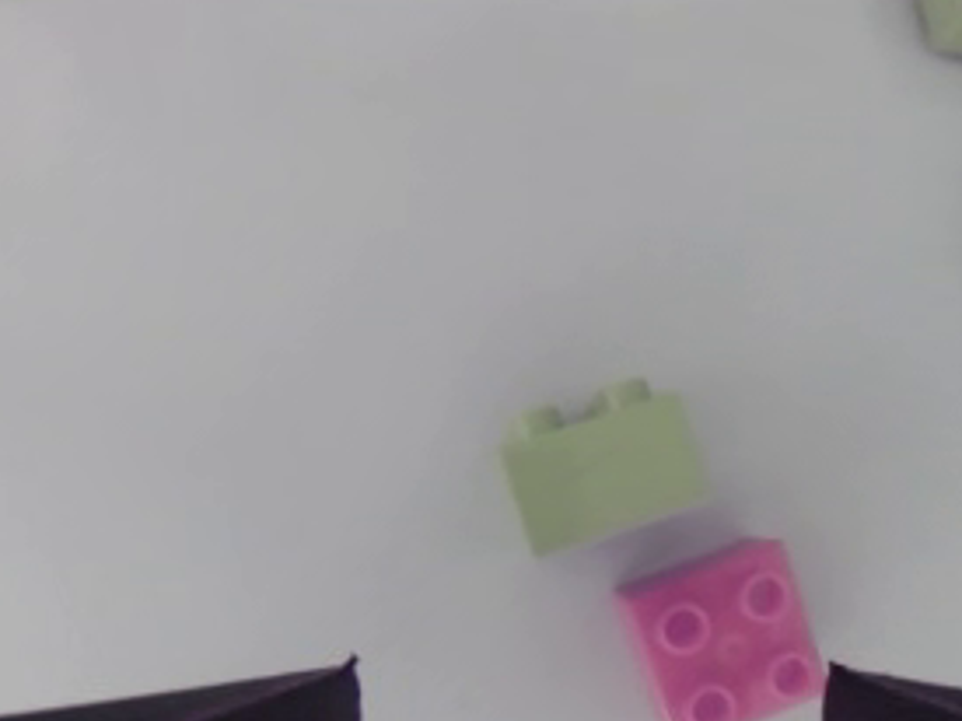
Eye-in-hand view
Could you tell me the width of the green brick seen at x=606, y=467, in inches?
0.8 inches
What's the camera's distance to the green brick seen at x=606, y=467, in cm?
12.9 centimeters
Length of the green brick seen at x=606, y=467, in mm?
31 millimeters
